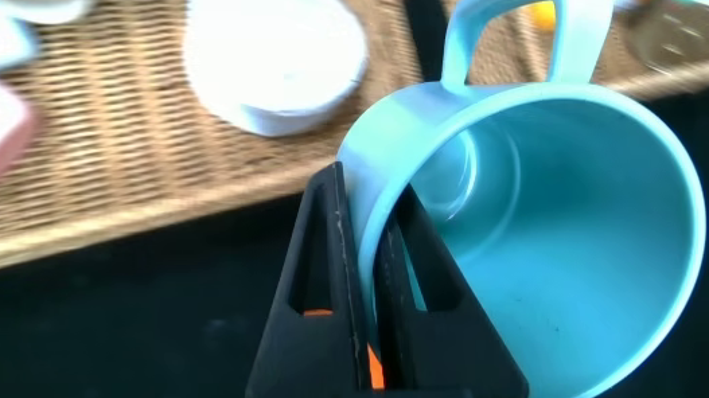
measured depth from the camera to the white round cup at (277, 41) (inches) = 9.6
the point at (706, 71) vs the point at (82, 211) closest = point at (82, 211)
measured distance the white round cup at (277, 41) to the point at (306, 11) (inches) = 1.1
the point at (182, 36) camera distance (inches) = 10.6
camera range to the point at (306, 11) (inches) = 10.0
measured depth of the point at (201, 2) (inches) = 9.1
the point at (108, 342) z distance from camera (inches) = 9.4
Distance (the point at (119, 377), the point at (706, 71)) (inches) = 18.1
